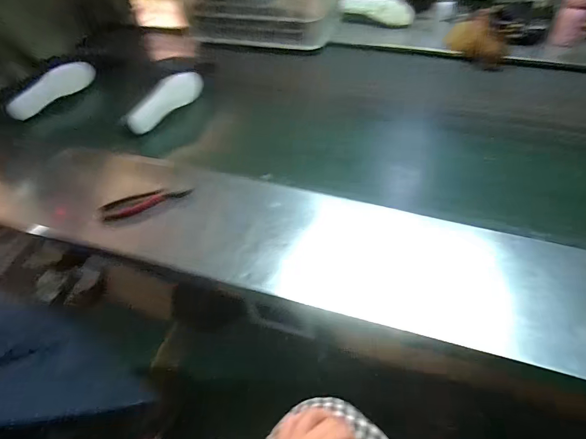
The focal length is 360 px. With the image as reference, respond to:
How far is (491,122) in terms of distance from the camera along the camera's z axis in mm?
1192

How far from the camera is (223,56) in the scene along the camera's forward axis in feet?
4.49

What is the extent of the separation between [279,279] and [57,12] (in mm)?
1365

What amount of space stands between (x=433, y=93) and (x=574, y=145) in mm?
499

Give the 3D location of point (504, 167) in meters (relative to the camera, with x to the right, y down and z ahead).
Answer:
(0.716, -0.176, 1.183)

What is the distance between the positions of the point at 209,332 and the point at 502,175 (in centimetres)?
113.7

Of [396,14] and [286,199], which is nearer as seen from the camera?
[286,199]

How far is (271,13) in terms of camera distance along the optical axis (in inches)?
49.24

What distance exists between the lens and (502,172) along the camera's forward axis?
119.1 cm

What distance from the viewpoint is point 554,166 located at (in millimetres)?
1039

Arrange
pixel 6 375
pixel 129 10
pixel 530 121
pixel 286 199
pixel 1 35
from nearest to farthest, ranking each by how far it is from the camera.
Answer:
pixel 286 199 < pixel 530 121 < pixel 1 35 < pixel 6 375 < pixel 129 10

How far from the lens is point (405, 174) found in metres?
1.44

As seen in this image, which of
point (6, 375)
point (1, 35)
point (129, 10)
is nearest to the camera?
point (1, 35)

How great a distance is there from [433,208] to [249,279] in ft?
3.23

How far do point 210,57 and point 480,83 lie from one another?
0.98m

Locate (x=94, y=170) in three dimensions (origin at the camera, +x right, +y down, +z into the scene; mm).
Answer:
(-741, -188, 1410)

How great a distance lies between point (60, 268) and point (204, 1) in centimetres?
112.9

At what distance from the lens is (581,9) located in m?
1.05

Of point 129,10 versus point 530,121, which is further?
point 129,10

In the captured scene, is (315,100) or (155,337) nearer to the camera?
(155,337)

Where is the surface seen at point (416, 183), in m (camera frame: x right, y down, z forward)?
(0.497, -0.147, 1.426)

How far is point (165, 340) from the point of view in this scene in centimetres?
130.7

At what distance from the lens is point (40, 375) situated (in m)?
1.36
